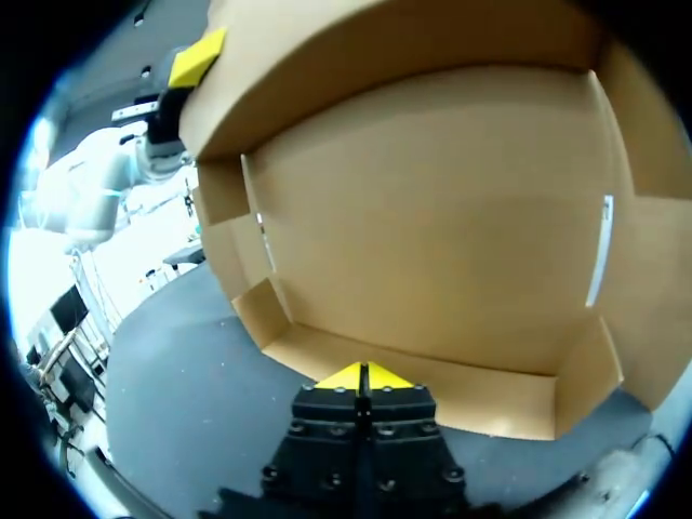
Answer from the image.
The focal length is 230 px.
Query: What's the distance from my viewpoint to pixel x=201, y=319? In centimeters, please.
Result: Approx. 22.6 centimeters.
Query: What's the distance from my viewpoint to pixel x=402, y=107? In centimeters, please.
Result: Approx. 6.9 centimeters.
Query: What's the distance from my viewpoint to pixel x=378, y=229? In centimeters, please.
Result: Approx. 10.0 centimeters.
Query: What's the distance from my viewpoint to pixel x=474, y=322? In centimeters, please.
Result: Approx. 9.4 centimeters.
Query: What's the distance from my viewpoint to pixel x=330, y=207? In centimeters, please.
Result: Approx. 11.0 centimeters.
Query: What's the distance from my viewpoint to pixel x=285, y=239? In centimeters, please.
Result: Approx. 13.8 centimeters.
